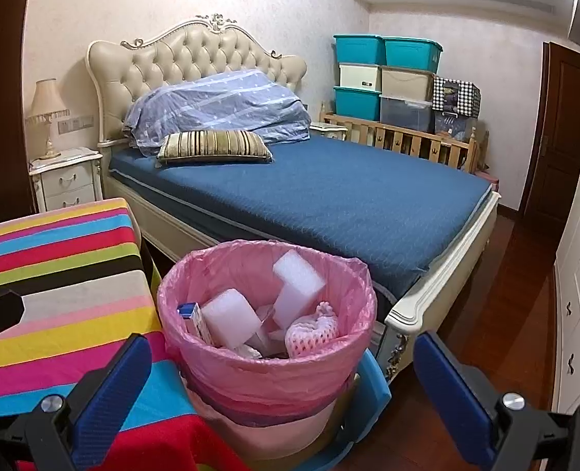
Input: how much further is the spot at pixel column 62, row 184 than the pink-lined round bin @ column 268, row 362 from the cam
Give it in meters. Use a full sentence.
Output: The spot at pixel column 62, row 184 is farther from the camera than the pink-lined round bin @ column 268, row 362 by 1.21 m.
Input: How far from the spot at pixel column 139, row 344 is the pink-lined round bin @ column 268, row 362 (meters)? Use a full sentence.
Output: Measured in 3D, the distance from the pink-lined round bin @ column 268, row 362 to the spot at pixel column 139, row 344 is 0.16 m.
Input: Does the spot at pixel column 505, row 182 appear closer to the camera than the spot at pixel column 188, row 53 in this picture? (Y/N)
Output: N
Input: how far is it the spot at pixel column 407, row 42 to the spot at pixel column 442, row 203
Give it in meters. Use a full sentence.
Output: In the real scene, the spot at pixel column 407, row 42 and the spot at pixel column 442, row 203 are separated by 2.36 m, point to point.
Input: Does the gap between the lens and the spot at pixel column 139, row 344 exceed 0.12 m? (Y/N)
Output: N
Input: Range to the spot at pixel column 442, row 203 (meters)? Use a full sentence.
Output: From where the picture was taken, the spot at pixel column 442, row 203 is about 1.19 m away.
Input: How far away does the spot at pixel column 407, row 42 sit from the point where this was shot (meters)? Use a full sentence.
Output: In camera coordinates, the spot at pixel column 407, row 42 has a depth of 2.61 m.
